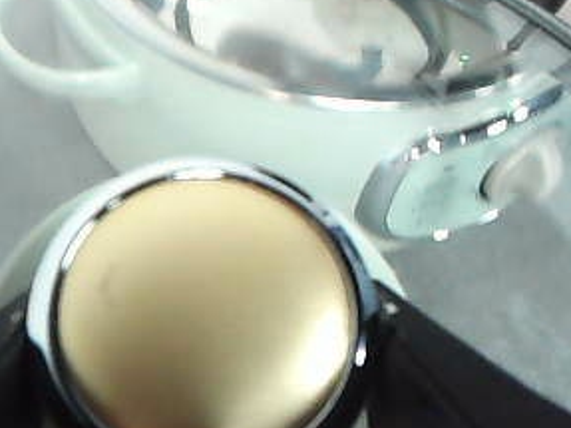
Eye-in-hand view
Query: Compare the depth of the surface at column 490, row 335 and the surface at column 279, row 373; which is closer to the camera?
Result: The surface at column 279, row 373
Query: Compare the depth of the surface at column 148, row 84 and the surface at column 28, row 156; which is closer to the camera?
Result: The surface at column 148, row 84
Query: Compare the depth of the surface at column 478, row 108 and the surface at column 130, row 311; which is closer to the camera?
Result: The surface at column 130, row 311
Query: At what distance from the camera does the surface at column 60, row 219 appear? No need to be exact.
Result: Approximately 12 centimeters
